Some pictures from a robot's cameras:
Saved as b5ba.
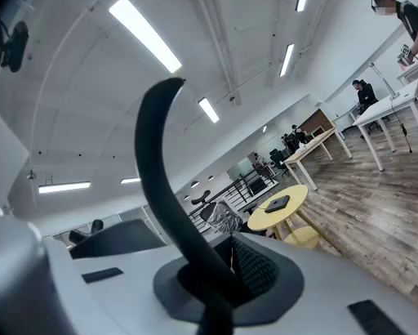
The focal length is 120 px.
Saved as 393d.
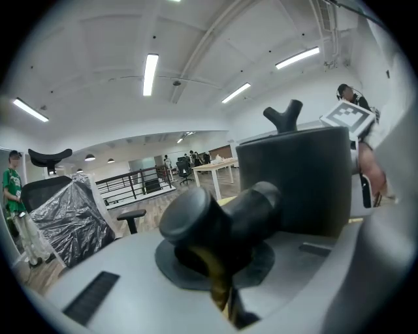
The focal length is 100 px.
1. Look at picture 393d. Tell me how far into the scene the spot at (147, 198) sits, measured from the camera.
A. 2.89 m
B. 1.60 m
A. 2.89 m
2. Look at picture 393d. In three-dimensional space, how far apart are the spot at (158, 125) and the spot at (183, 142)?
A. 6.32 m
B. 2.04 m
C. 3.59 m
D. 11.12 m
B. 2.04 m
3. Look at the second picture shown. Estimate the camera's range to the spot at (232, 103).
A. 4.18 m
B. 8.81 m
A. 4.18 m
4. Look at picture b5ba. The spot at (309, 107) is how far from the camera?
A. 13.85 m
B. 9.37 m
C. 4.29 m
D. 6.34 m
C. 4.29 m
